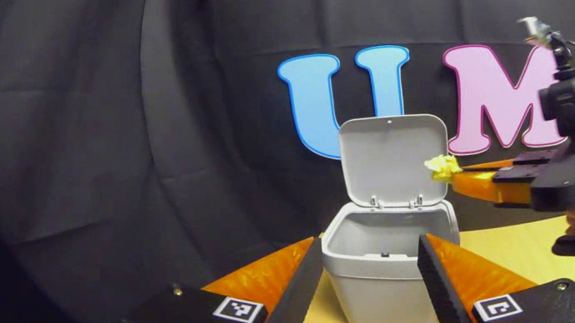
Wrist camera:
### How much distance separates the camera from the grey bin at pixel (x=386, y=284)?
Close to 34.6 centimetres.

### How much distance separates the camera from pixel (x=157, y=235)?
Close to 77.8 centimetres.

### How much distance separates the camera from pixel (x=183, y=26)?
Close to 70.8 centimetres.

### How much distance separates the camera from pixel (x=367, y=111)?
Close to 62.3 centimetres.

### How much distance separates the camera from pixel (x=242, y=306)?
Close to 8.4 centimetres.

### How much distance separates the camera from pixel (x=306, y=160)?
Close to 74.6 centimetres.

